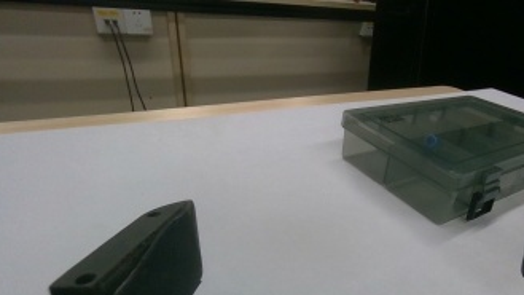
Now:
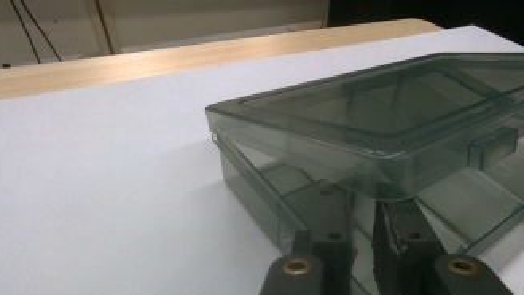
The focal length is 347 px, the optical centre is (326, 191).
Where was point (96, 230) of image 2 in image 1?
[278, 172]
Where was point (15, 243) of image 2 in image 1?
[239, 174]
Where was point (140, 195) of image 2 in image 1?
[295, 160]
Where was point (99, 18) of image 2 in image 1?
[181, 95]
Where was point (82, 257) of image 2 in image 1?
[275, 181]
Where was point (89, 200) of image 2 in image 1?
[268, 160]
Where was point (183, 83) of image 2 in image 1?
[299, 113]
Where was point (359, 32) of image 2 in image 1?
[404, 93]
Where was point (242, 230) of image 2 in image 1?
[358, 177]
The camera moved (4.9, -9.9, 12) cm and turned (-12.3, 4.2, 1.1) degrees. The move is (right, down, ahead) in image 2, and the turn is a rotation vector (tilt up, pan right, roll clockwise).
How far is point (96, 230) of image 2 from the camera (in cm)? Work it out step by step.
In image 1: (278, 172)
Lens distortion: small
With the camera's turn undone = (278, 172) rotated by (12.3, -4.2, -1.1) degrees = (248, 96)
Disparity in x = 248 - 96 = 152 px
Pixels from centre = 248 - 326 = -78 px
Depth = (focal length · move right - pixels from centre · move ahead) / disparity = (347 · 4.9 - (-78) · 12) / 152 = (1700.3 - (-936)) / 152 = 2636.3 / 152 = 17.3 cm
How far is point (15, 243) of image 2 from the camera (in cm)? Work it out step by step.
In image 1: (239, 174)
Lens distortion: small
With the camera's turn undone = (239, 174) rotated by (12.3, -4.2, -1.1) degrees = (207, 98)
Disparity in x = 207 - 15 = 192 px
Pixels from centre = 207 - 326 = -119 px
Depth = (focal length · move right - pixels from centre · move ahead) / disparity = (347 · 4.9 - (-119) · 12) / 192 = (1700.3 - (-1428)) / 192 = 3128.3 / 192 = 16.3 cm
